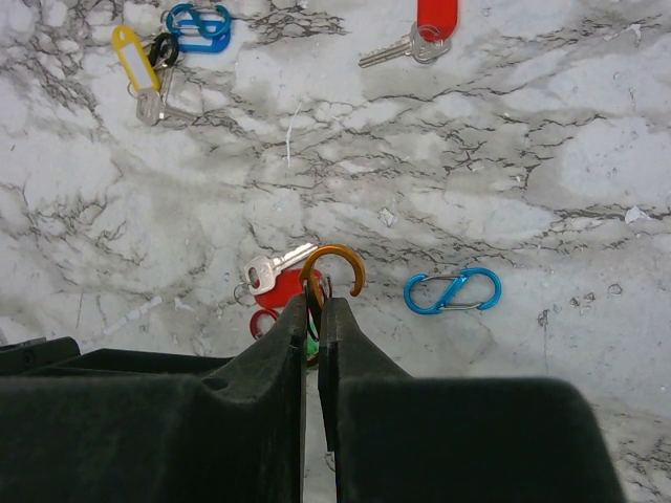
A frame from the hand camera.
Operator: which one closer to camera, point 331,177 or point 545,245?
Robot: point 545,245
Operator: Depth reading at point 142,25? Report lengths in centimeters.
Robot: roughly 30.4 cm
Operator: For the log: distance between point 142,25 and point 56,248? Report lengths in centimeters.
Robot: roughly 18.8 cm
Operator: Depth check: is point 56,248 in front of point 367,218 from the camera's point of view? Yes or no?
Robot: no
